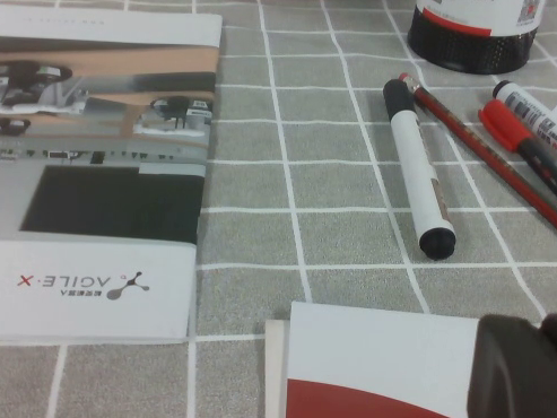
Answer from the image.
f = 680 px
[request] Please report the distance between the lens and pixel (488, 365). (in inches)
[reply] 4.3 in
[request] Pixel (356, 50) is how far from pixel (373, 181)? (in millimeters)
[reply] 148 mm
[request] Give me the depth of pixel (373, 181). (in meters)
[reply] 0.356 m
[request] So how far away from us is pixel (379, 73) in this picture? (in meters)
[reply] 0.446 m
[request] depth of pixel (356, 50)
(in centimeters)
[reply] 47.0 cm
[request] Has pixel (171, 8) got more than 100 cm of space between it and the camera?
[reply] no
